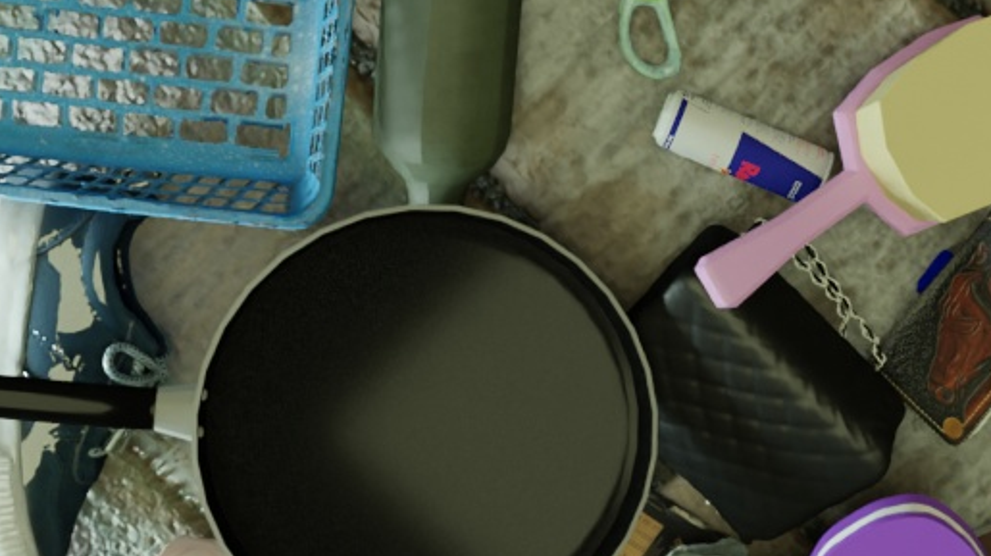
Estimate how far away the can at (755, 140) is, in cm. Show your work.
Endpoints: (658, 114), (823, 181)
Actual span ≈ 9.6 cm
Span in pixels = √((823 − 658)² + (181 − 114)²) = 178 px
Focal length ≈ 1770 px
Depth = focal length × actual span ÷ span in pixels = 1770 × 9.6 ÷ 178 = 95.5 cm
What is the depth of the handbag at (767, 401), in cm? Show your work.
Endpoints: (653, 280), (865, 492)
Actual span ≈ 16.4 cm
Span in pixels = √((865 − 653)² + (492 − 280)²) = 300 px
Depth = focal length × actual span ÷ span in pixels = 1770 × 16.4 ÷ 300 = 96.8 cm
